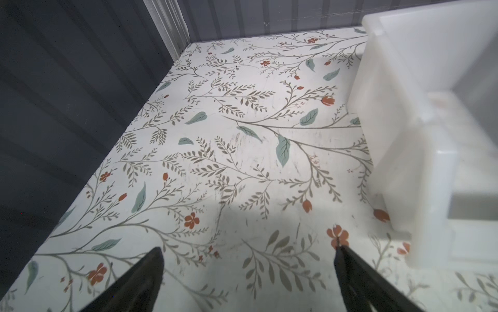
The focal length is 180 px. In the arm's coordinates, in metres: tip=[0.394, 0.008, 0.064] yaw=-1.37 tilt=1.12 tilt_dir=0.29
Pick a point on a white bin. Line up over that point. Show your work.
White bin: pixel (428, 69)
Where the gripper would land: (259, 270)
Error right in the image ≈ 0.179 m
Error up in the image ≈ 0.149 m
Image right, in the arm's axes = (cos(yaw), sin(yaw)) = (cos(-1.37), sin(-1.37)) = (0.199, -0.980)
Image up, in the arm's axes = (-sin(yaw), cos(yaw)) = (0.980, 0.199)
Move = error right × image right + error up × image up = 0.179 × (0.199, -0.980) + 0.149 × (0.980, 0.199) = (0.182, -0.146) m
Target = tip + move = (0.394, 0.008) + (0.182, -0.146) = (0.576, -0.138) m
Length of the move = √(0.182² + (-0.146)²) = 0.233 m
Lined up to begin with (within 0.02 m)? 0.233 ≥ 0.02, so no
